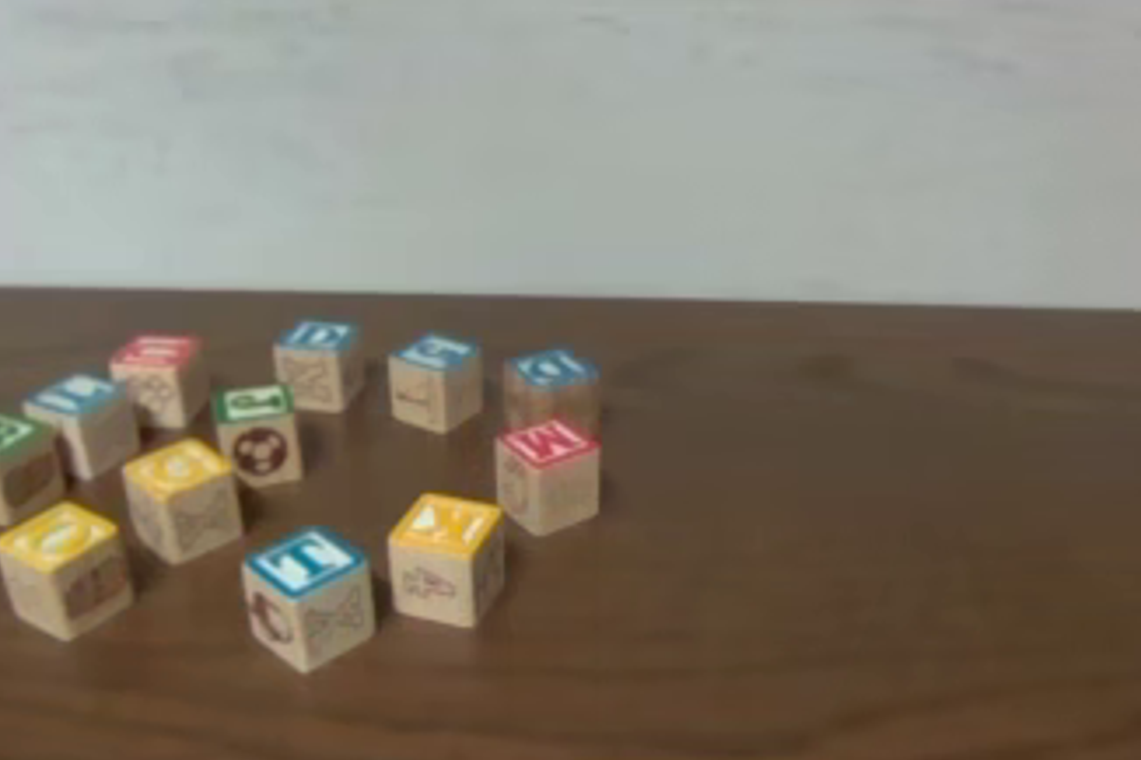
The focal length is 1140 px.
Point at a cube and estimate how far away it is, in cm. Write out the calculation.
Position in the image: (306, 583)
Endpoints: (282, 540), (338, 653)
Span in the image = sqrt((338 - 282)^2 + (653 - 540)^2) = 126 px
Actual span: about 4.0 cm
Depth = focal length * actual span / span in the image = 1140 * 4.0 / 126 = 36.2 cm
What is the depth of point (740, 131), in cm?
57.8
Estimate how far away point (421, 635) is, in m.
0.376
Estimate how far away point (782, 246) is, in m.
0.609
